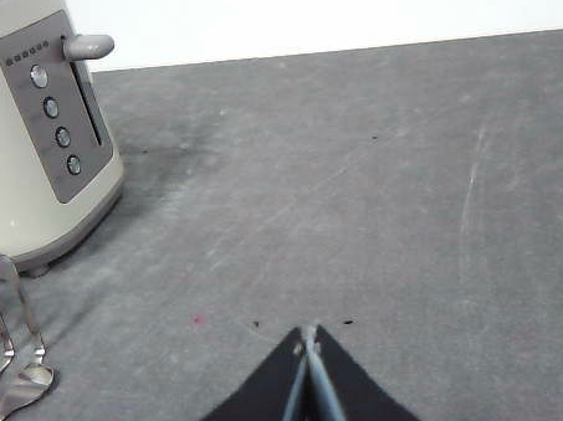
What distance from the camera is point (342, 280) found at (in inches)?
13.42

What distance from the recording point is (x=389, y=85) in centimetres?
61.8

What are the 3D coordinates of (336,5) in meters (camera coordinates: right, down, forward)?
(0.069, -0.256, 0.711)

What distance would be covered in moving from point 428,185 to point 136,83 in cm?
47.0

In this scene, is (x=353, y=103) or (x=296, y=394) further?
(x=353, y=103)

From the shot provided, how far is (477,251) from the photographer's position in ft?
1.13

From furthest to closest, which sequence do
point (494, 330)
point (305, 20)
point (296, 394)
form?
point (305, 20), point (494, 330), point (296, 394)

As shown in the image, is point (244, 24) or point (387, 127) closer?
point (387, 127)

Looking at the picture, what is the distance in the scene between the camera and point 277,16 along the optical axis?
73.1 cm

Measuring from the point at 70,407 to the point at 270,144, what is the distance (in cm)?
30.7

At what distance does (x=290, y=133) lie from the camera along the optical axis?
543 millimetres

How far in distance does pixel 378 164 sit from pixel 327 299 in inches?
6.75

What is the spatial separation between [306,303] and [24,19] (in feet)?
0.79

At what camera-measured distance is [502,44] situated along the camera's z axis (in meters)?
0.68

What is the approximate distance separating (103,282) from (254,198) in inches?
5.19

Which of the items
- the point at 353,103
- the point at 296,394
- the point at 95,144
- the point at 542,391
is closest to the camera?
the point at 296,394

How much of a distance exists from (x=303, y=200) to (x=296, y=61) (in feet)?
1.19

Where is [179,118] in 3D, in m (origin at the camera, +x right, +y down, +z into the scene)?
(-0.110, -0.100, 0.619)

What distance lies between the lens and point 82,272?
391mm

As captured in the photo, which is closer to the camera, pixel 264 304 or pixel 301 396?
pixel 301 396

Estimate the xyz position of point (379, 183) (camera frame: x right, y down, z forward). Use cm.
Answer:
(7.7, -2.1, 43.5)

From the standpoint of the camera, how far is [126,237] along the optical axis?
0.42 meters

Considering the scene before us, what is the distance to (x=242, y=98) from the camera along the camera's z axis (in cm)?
64.7
